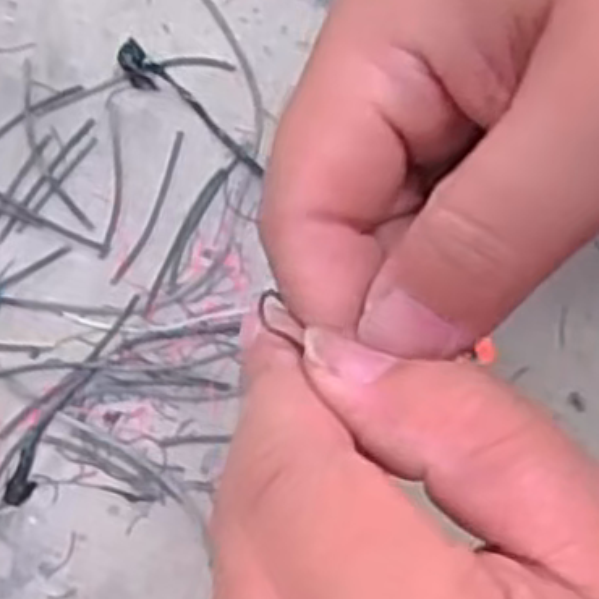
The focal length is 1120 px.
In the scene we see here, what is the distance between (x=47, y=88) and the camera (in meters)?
0.807

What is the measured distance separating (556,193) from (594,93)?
0.016m

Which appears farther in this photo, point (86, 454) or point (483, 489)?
point (86, 454)

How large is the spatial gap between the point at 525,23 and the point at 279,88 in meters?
0.633

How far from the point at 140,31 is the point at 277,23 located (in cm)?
10.0

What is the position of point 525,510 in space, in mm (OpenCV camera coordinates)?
(35, 32, 174)

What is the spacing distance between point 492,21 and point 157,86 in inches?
25.43

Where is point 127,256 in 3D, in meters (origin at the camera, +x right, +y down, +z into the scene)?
(-0.121, -0.030, 0.785)

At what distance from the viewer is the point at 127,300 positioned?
780 mm

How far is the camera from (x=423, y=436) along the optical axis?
177 millimetres

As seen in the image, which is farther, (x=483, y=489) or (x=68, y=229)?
(x=68, y=229)

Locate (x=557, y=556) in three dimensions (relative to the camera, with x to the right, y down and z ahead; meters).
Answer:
(0.039, 0.039, 0.172)

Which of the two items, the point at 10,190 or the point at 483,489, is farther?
the point at 10,190

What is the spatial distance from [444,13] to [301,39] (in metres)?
0.643

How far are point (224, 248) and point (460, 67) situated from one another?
607 mm

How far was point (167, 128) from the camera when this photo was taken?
79.8cm

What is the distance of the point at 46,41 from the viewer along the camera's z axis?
2.667ft

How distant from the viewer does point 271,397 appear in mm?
181

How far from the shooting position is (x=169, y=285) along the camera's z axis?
0.783 m

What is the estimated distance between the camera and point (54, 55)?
81.0cm

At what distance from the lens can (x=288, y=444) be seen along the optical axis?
169mm
